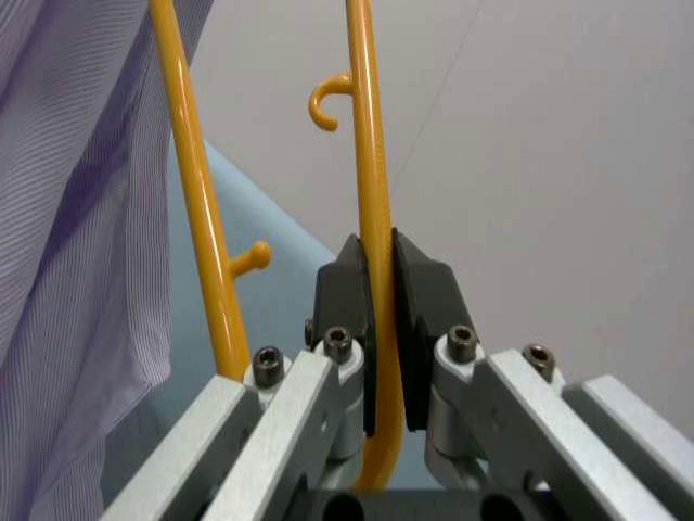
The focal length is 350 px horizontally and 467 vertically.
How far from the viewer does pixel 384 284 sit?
0.398 ft

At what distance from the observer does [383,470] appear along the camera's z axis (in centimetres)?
12.0

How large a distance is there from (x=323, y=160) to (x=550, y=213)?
1.383 feet

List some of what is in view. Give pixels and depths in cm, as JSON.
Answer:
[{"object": "yellow rod", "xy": [374, 218], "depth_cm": 12.7}]

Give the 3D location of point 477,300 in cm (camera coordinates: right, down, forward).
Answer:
(23.1, 5.2, 62.1)

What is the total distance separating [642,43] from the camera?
1.868 feet

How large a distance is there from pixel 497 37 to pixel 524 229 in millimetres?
270

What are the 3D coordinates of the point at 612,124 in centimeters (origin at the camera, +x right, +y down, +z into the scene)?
(43.2, -16.4, 57.4)

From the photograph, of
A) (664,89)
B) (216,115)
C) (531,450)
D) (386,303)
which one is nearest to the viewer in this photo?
(531,450)

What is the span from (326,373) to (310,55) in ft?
2.53

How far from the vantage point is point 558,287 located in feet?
1.89

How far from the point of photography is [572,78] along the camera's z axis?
60.0 centimetres

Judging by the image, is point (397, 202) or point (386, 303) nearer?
point (386, 303)

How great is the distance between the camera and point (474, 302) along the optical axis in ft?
2.04

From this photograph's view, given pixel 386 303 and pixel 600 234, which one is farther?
pixel 600 234

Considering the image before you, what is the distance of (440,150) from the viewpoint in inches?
26.27

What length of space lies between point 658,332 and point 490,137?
1.108 ft

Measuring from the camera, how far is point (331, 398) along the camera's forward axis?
0.08 m
